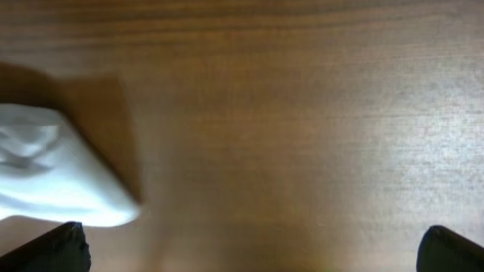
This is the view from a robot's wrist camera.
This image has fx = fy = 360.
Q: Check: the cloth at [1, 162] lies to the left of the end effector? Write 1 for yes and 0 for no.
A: 1
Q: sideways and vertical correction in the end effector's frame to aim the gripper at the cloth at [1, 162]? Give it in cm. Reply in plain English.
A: Aligning the claw with the cloth at [1, 162] in gripper coordinates takes 21.3 cm left and 9.1 cm down.
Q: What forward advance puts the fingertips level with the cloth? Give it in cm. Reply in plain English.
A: Along the tool axis, the cloth sits beyond the tool tip by 17.8 cm.
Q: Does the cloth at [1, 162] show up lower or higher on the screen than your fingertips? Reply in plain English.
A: The cloth at [1, 162] is higher in the picture.
